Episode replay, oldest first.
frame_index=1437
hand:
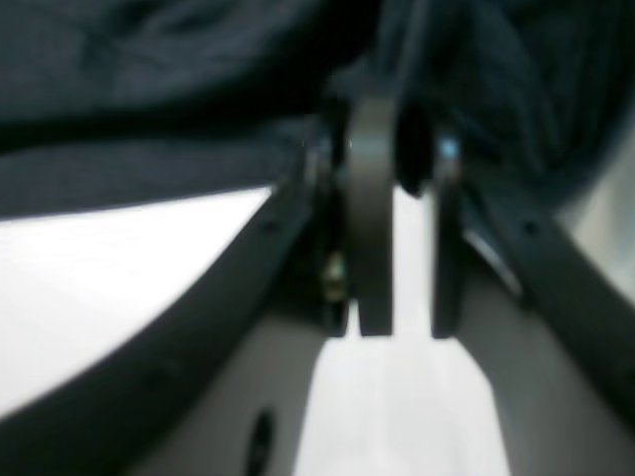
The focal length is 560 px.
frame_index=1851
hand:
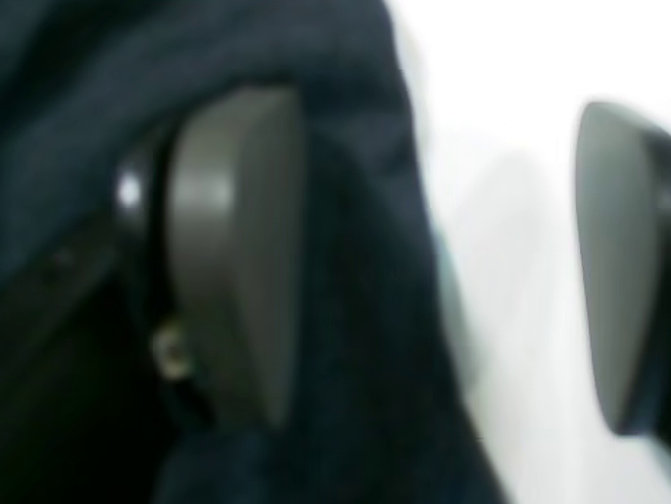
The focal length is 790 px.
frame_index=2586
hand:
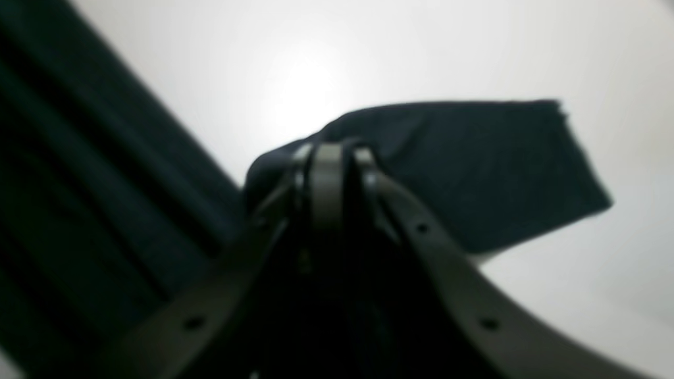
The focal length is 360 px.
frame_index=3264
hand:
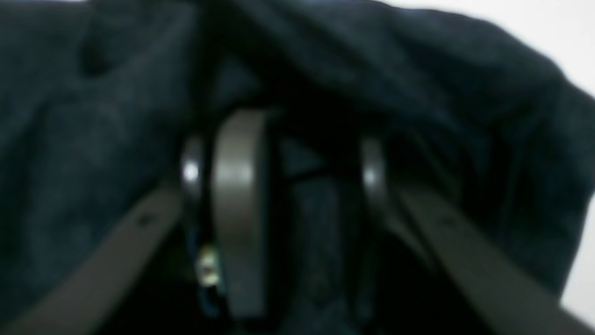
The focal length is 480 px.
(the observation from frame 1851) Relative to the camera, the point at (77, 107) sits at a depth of 124 mm.
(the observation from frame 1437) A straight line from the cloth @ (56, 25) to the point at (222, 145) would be 61 mm long.
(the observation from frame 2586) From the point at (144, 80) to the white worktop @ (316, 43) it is 113 mm.
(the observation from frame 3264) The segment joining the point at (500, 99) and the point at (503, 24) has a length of 33 mm.
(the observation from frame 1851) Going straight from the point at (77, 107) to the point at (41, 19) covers 14 mm.
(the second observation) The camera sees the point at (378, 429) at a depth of 113 mm.
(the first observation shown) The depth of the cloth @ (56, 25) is 175 mm.
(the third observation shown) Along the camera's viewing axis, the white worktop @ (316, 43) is 256 mm out.
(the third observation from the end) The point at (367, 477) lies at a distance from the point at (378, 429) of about 7 mm.
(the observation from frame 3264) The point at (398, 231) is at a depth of 87 mm.
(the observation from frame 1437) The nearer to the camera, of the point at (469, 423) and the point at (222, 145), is the point at (469, 423).
